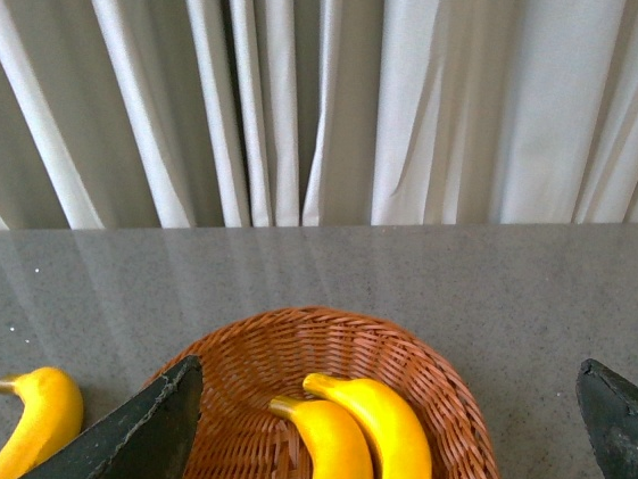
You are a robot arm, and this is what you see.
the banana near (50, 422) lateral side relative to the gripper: Left
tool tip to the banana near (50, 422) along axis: 155 mm
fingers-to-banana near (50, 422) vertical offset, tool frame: Down: 196 mm
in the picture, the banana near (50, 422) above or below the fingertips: Below
